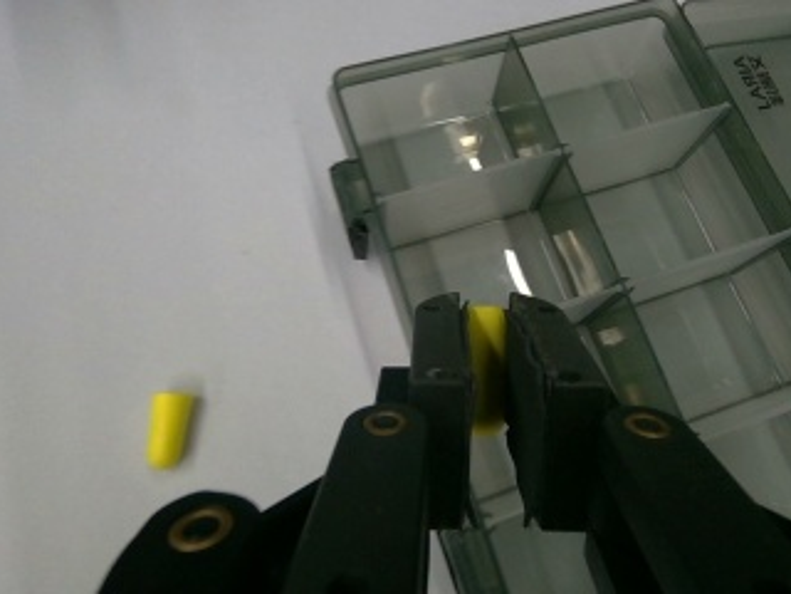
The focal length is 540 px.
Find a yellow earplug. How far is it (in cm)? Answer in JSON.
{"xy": [174, 404], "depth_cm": 17.3}
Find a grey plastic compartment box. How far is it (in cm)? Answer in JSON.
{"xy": [584, 149], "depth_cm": 17.5}
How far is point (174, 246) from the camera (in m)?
0.200
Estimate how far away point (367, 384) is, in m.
0.189
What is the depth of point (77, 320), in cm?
19.0
